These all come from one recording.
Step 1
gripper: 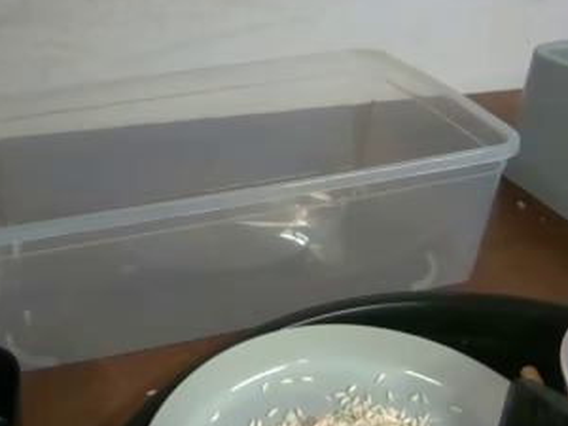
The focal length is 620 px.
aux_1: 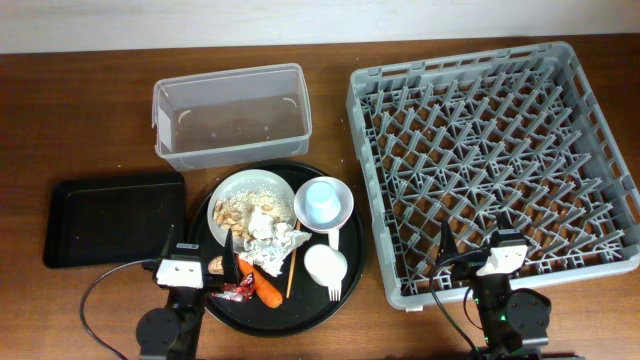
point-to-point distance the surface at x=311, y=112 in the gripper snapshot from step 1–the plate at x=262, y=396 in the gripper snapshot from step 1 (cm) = 25.1
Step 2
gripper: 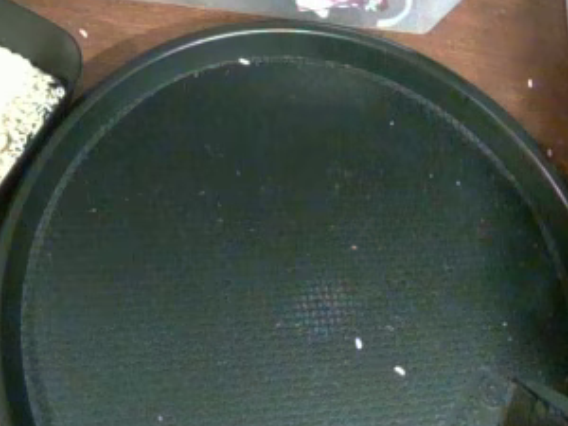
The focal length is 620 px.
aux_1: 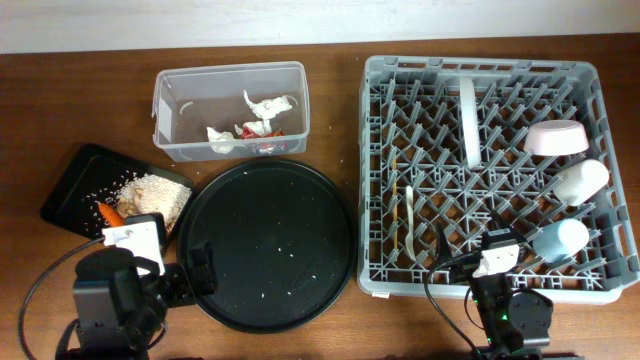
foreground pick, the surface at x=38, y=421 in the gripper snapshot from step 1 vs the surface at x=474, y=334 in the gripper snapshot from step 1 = surface at x=38, y=421 in the gripper snapshot from step 1
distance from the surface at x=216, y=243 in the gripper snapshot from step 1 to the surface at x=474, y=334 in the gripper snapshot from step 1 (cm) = 14.9
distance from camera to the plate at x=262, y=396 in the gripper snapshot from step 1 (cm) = 30.0
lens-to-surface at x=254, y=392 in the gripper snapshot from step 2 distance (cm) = 33.1
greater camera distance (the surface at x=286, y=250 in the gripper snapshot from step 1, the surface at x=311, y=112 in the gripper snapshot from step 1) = surface at x=311, y=112 in the gripper snapshot from step 1
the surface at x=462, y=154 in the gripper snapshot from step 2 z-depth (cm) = 42.3
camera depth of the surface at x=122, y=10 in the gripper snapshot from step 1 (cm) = 54.5
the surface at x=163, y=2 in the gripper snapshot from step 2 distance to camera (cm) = 39.4
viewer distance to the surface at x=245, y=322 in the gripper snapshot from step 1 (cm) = 35.9
